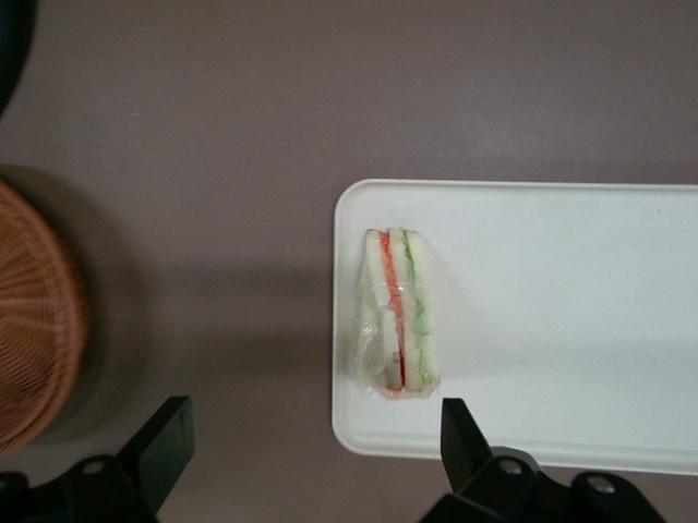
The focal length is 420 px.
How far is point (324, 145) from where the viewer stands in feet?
1.250

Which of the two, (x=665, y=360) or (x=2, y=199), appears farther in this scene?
(x=665, y=360)

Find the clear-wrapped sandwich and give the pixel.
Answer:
(398, 311)

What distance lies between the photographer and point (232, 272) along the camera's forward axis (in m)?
0.406

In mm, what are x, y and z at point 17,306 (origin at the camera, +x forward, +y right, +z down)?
(414, -329, 39)

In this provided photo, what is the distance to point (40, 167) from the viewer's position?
0.406m

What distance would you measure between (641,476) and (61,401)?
54.4 centimetres

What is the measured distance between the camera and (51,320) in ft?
1.354

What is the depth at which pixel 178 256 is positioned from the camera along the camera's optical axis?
16.07 inches

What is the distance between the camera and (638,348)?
0.382 meters

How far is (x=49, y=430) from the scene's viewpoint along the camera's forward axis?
1.470 ft

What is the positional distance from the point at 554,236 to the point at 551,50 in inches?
6.19

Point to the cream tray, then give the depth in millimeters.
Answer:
[567,316], 383 millimeters

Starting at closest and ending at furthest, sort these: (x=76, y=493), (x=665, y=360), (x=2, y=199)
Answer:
(x=76, y=493) → (x=2, y=199) → (x=665, y=360)

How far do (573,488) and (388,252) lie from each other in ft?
0.939

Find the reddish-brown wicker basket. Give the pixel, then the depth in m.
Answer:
[38, 316], 0.414 m

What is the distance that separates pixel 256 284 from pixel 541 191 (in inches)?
10.75

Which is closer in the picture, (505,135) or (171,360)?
(505,135)

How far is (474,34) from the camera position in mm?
357

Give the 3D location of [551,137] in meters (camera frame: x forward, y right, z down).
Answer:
(0.363, 0.172, -0.112)
